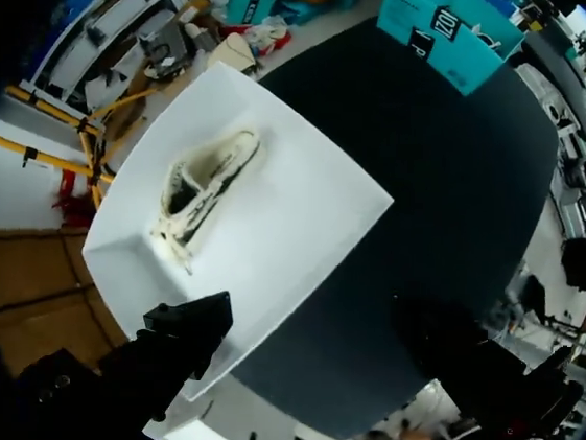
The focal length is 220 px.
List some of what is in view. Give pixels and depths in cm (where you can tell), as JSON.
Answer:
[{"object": "white shoebox", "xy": [315, 224], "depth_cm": 34.1}, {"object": "shoe", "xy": [205, 181]}, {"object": "teal box", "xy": [444, 35]}]

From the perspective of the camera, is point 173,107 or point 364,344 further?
point 364,344

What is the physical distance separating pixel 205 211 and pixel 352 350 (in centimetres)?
33.4

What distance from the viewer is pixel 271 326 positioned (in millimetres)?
211

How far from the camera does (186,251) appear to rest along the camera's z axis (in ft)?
1.07

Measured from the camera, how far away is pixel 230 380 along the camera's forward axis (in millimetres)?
901

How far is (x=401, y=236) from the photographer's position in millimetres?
335

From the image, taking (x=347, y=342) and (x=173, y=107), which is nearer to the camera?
(x=173, y=107)

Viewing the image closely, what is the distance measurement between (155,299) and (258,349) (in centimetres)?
21.0

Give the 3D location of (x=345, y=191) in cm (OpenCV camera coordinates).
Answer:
(8.1, -4.4, 33.4)

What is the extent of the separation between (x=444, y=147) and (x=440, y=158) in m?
0.03

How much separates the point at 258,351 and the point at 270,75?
0.53m

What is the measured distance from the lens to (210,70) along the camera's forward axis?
0.779 feet

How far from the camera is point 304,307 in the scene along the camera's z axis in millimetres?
341

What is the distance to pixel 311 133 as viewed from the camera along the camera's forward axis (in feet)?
0.76

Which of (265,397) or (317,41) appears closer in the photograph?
(265,397)

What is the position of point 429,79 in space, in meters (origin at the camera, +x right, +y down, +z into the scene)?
(0.295, -0.316, 0.347)

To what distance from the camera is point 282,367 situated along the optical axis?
1.103 ft
